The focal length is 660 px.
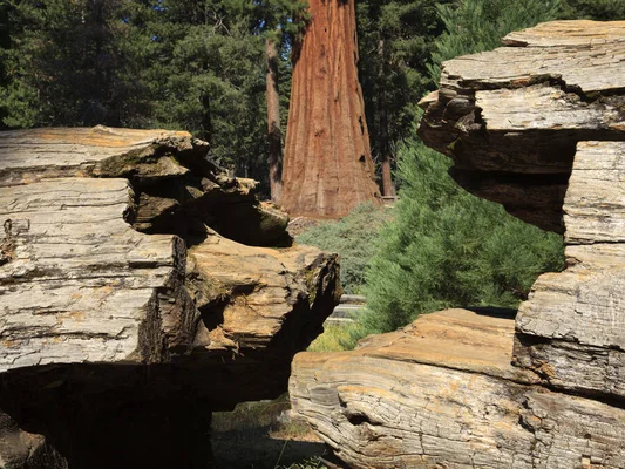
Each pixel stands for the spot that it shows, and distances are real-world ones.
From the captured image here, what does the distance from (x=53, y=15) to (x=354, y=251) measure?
12034mm

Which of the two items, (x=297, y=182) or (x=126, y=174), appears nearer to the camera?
(x=126, y=174)

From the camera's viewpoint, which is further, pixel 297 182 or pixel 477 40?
pixel 297 182

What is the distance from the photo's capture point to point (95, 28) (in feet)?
60.6

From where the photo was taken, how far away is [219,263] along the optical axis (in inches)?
148

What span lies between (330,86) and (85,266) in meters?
15.5

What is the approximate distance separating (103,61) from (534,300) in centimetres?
1853

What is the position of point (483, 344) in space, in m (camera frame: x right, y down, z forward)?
(0.89, 0.57, 3.39)

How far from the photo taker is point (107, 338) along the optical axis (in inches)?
116

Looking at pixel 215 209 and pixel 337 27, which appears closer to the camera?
pixel 215 209

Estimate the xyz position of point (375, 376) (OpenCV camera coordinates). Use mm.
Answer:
(310, 697, 3215)

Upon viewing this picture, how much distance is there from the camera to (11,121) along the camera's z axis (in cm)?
1915

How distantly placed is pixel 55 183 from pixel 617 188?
2687mm

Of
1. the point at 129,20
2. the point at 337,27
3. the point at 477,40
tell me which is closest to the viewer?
the point at 477,40

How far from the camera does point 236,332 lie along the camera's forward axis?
3658mm

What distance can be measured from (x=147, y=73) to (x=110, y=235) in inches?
746

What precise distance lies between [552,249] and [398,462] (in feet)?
10.8

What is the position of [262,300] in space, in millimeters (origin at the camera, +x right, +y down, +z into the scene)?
(-288, 379, 3761)

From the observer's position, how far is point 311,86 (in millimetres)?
17969

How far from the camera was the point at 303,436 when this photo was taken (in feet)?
21.8

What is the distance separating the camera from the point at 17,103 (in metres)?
19.6

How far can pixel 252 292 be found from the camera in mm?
3775

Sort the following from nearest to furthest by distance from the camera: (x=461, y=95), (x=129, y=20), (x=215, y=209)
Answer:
(x=461, y=95) → (x=215, y=209) → (x=129, y=20)
